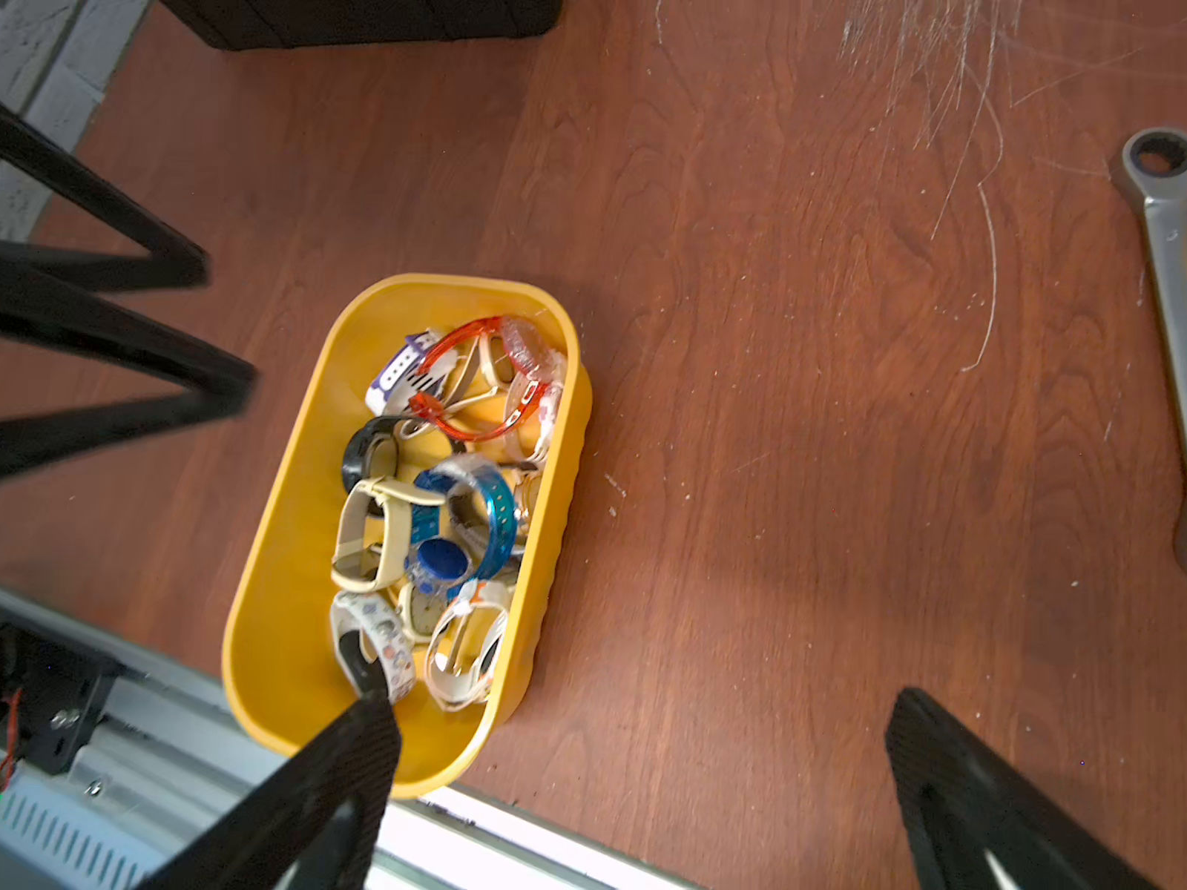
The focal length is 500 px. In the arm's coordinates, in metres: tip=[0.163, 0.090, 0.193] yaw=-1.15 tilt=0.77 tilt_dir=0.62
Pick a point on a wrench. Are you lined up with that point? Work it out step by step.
Wrench: at (1161, 156)
Where the gripper would land if lowered straight down: (711, 640)
Error right in the picture ≈ 0.271 m
Error up in the picture ≈ 0.256 m
Picture right, in the arm's axes = (cos(yaw), sin(yaw)) = (cos(-1.15), sin(-1.15)) = (0.408, -0.913)
Picture up, in the arm's axes = (-sin(yaw), cos(yaw)) = (0.913, 0.408)
Move = error right · picture right + error up · picture up = 0.271 · (0.408, -0.913) + 0.256 · (0.913, 0.408) = (0.344, -0.143) m
Target = tip + move = (0.163, 0.090) + (0.344, -0.143) = (0.507, -0.053) m
Length of the move = √(0.344² + (-0.143)²) = 0.373 m
Lined up (within 0.02 m)? 0.373 ≥ 0.02, so no
